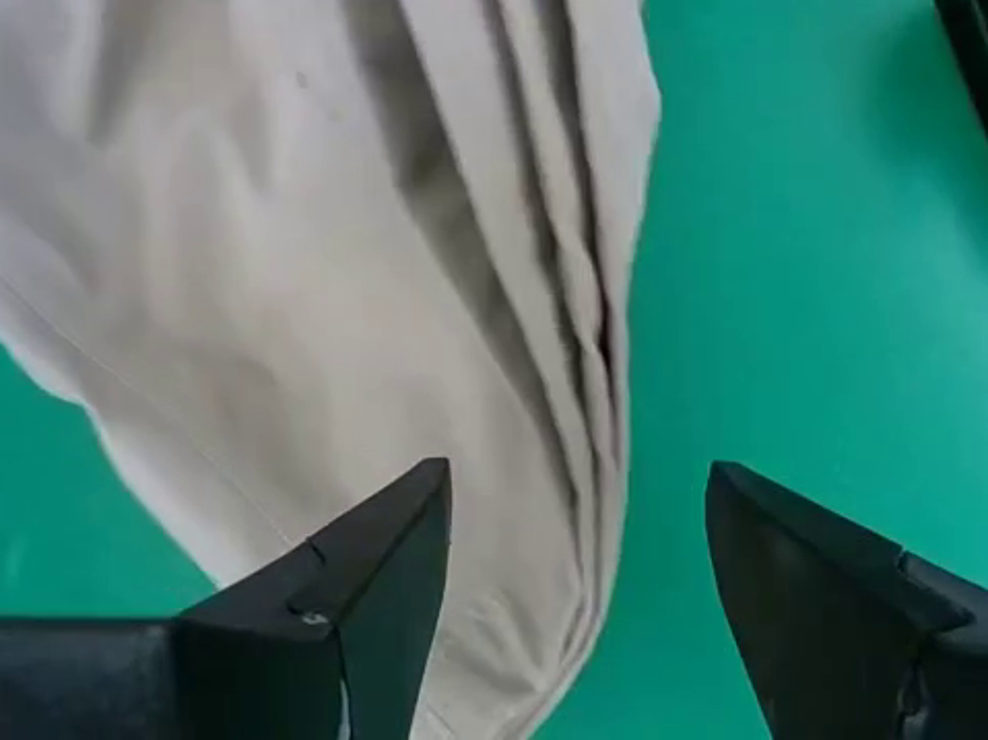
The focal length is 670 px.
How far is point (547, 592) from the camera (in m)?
0.175
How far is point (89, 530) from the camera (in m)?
0.191
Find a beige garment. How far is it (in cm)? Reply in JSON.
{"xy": [289, 196], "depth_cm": 18.9}
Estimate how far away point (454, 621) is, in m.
0.174
